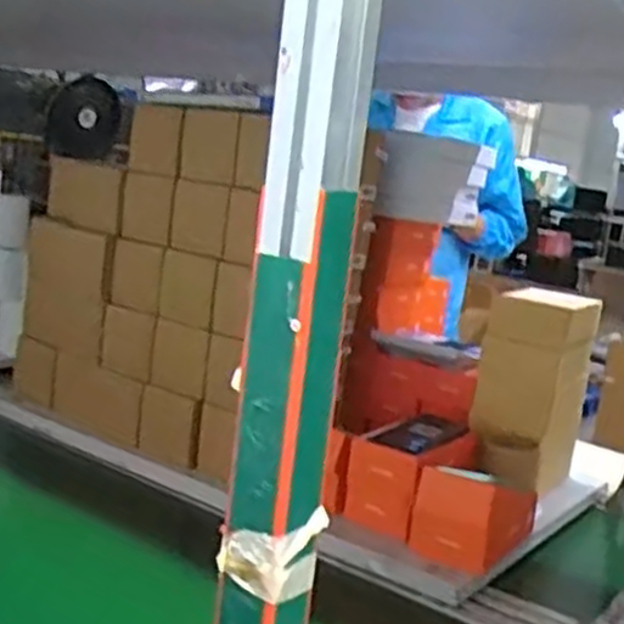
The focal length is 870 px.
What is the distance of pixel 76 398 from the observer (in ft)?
4.600

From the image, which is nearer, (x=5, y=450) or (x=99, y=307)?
(x=99, y=307)

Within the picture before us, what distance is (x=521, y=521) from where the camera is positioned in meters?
1.110

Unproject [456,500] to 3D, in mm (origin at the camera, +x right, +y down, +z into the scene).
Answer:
(173, 225, 1033)

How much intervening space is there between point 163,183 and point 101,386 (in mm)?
334

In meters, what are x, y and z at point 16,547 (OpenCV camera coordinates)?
(-0.548, 0.438, 1.631)

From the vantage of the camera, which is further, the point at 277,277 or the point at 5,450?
the point at 5,450

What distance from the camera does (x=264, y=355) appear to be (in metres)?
0.524

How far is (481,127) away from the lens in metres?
1.920

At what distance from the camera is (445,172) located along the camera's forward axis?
136.0 centimetres

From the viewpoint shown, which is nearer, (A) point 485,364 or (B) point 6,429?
(A) point 485,364

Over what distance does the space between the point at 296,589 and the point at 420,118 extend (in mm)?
1555

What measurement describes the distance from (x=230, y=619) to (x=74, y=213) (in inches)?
35.79

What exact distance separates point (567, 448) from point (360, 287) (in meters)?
0.419

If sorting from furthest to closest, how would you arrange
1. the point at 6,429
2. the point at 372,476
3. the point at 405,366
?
the point at 6,429 > the point at 405,366 > the point at 372,476

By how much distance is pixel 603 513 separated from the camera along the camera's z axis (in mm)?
1364

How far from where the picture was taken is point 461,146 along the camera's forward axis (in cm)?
135.6

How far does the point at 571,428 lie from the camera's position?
1.352 metres

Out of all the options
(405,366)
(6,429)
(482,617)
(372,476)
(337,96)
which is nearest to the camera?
(337,96)

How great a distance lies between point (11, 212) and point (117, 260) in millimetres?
597

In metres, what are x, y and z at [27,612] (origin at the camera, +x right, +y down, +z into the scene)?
(-0.530, 0.561, 1.640)

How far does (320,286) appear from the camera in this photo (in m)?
0.506

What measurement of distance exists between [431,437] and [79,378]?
575 millimetres
